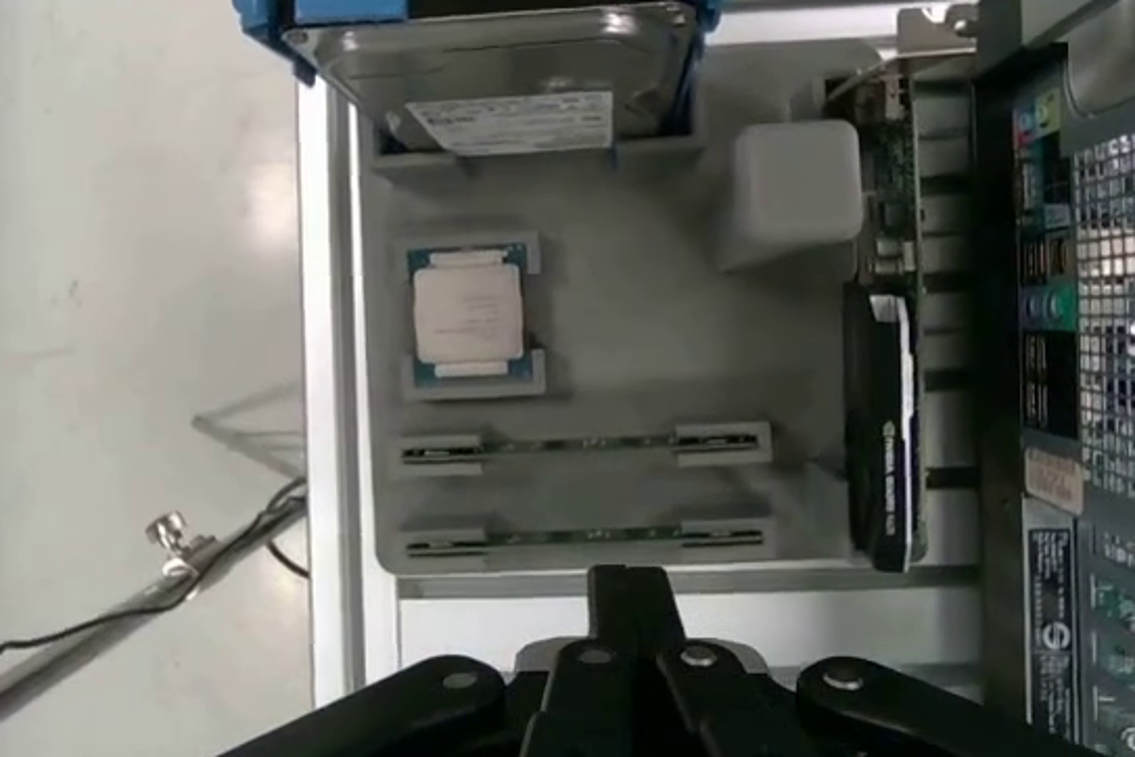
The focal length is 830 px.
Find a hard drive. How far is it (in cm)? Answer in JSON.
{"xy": [479, 47], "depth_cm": 20.2}
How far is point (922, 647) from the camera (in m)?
0.33
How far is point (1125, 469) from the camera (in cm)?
25.0
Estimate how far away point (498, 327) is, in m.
0.32
